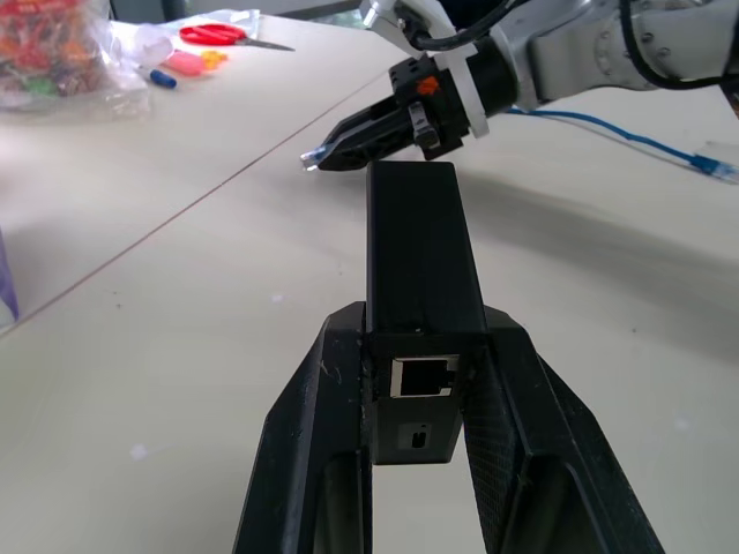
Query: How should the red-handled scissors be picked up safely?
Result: By the handles, away from the blades.
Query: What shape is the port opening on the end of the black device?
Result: The opening is roughly square.
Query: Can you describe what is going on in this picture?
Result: Two robot grippers are working above a pale tabletop. The nearer one holds a black device, while the other grips a clear plug at its tip. Some assorted items lie toward the back left of the table.
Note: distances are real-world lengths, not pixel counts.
Query: How far is the spot at [422, 307] to the spot at [232, 158]?
Result: 0.317 m
Query: From where this photo was taken, how far away is the spot at [422, 307]?
Result: 0.076 m
Query: Depth reading at the small black box @ [423, 249]?
Result: 0.086 m
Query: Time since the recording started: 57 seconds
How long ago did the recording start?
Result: The recording started 57 seconds ago.
Query: Tell me the distance between the small black box @ [423, 249] and the spot at [516, 389].
Result: 0.032 m
